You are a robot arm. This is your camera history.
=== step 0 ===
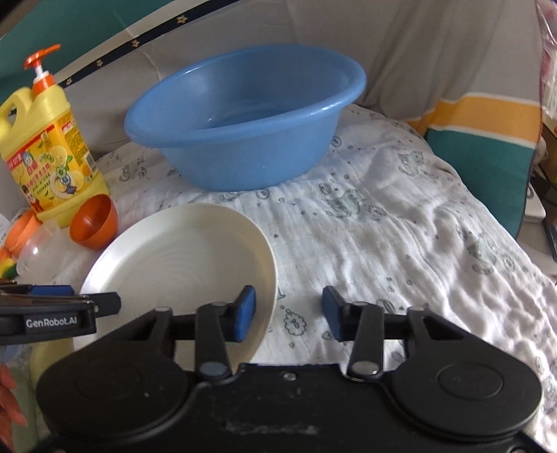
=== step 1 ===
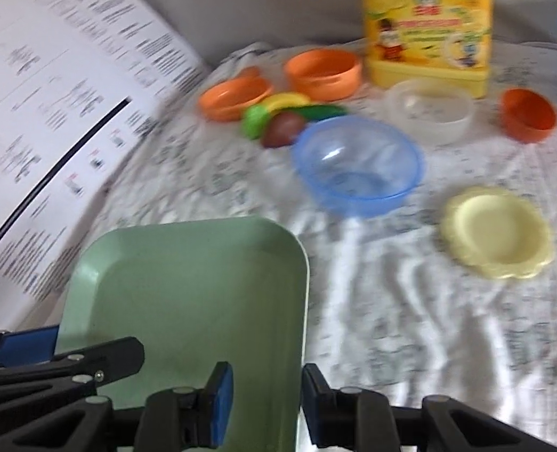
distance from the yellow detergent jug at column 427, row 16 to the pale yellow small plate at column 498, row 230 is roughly 24.8 cm
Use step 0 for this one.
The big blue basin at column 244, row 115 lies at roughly 37.3 cm from the camera.
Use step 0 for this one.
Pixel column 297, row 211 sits 23.2 cm from the camera.
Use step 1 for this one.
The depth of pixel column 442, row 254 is 28.7 cm.
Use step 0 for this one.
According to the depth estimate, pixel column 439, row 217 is 20.1 cm from the camera.
